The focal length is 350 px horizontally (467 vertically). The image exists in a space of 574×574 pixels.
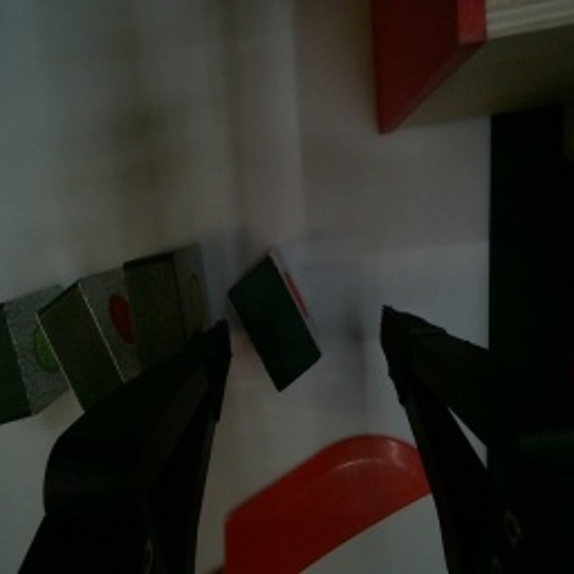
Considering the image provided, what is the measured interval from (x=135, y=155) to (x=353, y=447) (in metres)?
0.15

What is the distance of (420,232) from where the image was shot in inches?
6.45

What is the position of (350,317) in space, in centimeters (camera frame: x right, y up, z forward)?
(3.0, -1.1, 16.9)

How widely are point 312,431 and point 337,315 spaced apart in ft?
0.15

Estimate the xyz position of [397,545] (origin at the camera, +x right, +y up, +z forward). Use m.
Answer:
(0.058, -0.103, 0.185)

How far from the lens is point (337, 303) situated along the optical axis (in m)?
0.17

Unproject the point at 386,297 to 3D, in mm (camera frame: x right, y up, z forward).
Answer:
(47, -3, 168)

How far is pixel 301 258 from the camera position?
165mm

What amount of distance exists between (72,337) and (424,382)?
127 millimetres

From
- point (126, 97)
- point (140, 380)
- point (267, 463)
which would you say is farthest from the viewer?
point (267, 463)

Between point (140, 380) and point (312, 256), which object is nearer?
point (140, 380)

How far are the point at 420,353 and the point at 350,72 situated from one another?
9.9 centimetres

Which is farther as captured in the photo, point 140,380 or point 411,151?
point 411,151

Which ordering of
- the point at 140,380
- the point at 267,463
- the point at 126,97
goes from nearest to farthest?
1. the point at 140,380
2. the point at 126,97
3. the point at 267,463

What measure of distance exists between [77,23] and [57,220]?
66 millimetres

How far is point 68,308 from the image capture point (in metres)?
0.13

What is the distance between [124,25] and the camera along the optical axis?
0.15m

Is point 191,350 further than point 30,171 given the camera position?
No

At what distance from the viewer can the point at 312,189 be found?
161 millimetres

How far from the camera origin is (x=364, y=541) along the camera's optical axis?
7.27 inches

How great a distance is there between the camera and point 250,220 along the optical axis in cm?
16.2

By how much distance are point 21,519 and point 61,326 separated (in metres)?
0.11

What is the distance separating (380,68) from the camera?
5.75 inches
